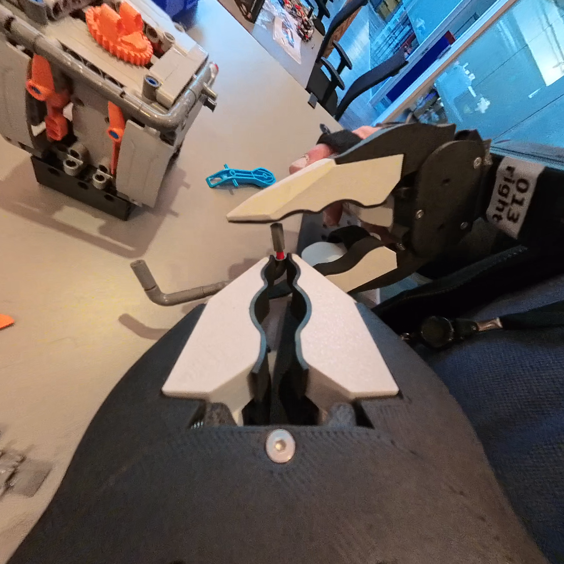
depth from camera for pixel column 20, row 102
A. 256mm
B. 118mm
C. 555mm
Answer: B
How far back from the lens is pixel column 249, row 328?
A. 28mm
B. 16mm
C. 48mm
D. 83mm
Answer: D
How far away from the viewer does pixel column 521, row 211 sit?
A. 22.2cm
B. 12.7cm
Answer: B
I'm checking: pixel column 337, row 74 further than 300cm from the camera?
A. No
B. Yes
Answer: A
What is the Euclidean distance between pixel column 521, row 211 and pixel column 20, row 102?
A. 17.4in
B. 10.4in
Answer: B
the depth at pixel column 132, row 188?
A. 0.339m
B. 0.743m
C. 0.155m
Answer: C
